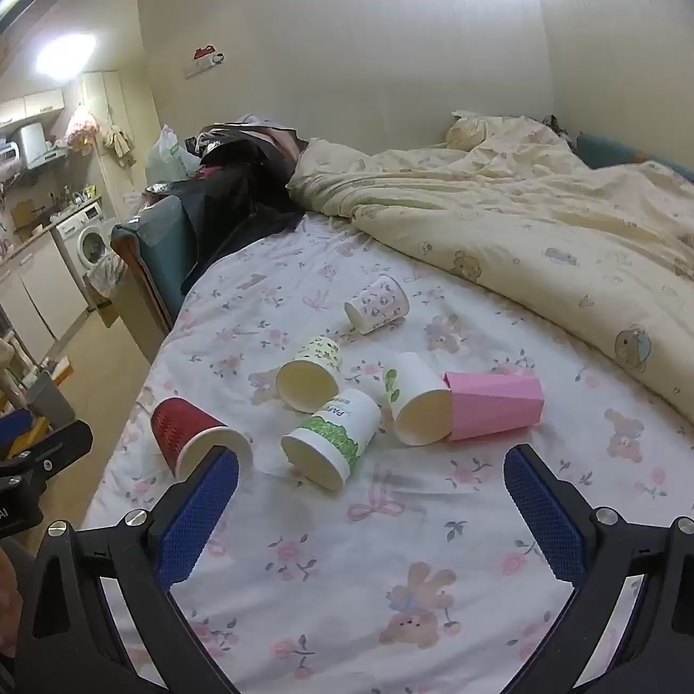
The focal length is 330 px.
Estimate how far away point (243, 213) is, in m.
0.918
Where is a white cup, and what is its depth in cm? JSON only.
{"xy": [325, 447], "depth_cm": 26.1}
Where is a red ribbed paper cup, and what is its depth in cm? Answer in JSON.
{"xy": [186, 432], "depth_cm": 25.8}
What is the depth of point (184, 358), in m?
0.446
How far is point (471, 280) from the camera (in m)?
0.498
